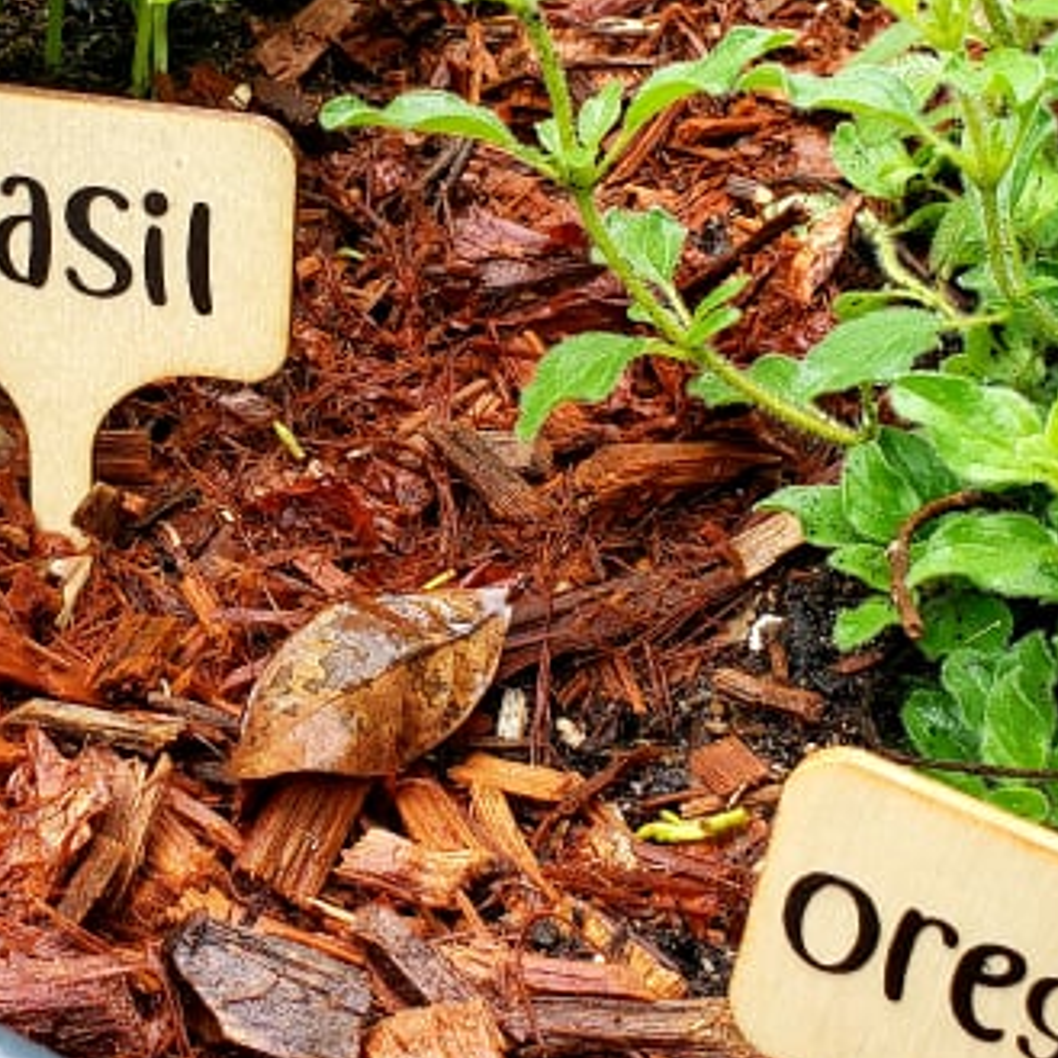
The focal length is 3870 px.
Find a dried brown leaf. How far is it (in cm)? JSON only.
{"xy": [371, 686], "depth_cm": 58.3}
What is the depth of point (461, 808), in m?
0.59
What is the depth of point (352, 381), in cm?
65.4
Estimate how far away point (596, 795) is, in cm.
58.8
